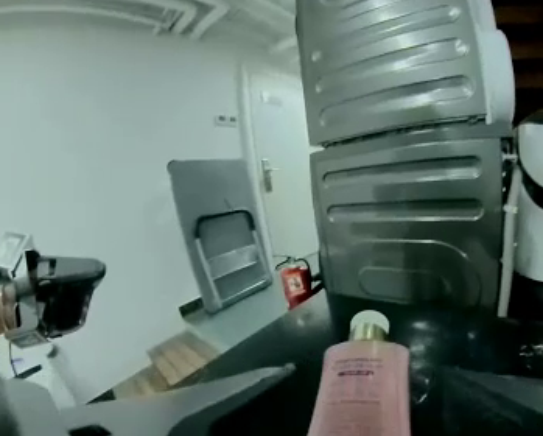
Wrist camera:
Which is further off, the spot at pixel x=431, y=187 or the spot at pixel x=173, y=126?
spot at pixel x=173, y=126
Not the pixel distance, the real one: how far is the spot at pixel x=269, y=274 from the spot at pixel x=173, y=126 (meters)? Leave out the unit.
1.44
Give me the range from the camera to the spot at pixel x=263, y=66. Use meters. Leave out the unit.
2.48
When you look at this picture and think about how far things are from the camera, which would you say is nearer, the spot at pixel x=447, y=167 or the spot at pixel x=269, y=274?
spot at pixel x=447, y=167
Estimate depth: the spot at pixel x=190, y=154. Use meters. Leave out the unit.
2.01
From the camera, how far is the spot at pixel x=486, y=225 (meters)? Leave out the unit.
0.35
dist the spot at pixel x=486, y=225 to the spot at pixel x=447, y=167 (meters)? Leave out the unit.
0.15
